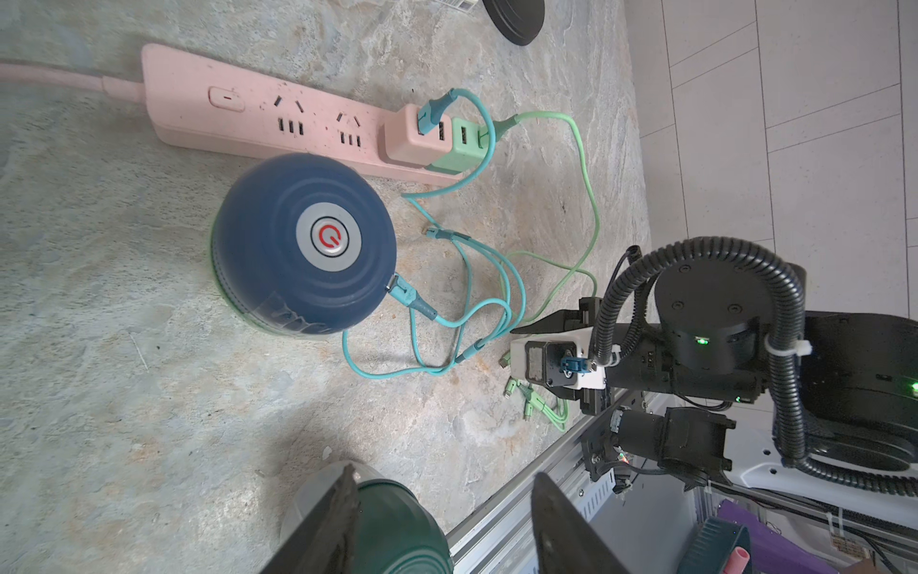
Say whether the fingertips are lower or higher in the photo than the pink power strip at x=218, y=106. The fingertips are lower in the photo.
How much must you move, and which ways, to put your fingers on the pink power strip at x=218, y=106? Travel 13.5 centimeters to the left, 9.9 centimeters up and 15.7 centimeters forward.
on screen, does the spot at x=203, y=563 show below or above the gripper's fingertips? The spot at x=203, y=563 appears below the gripper's fingertips in the camera image.
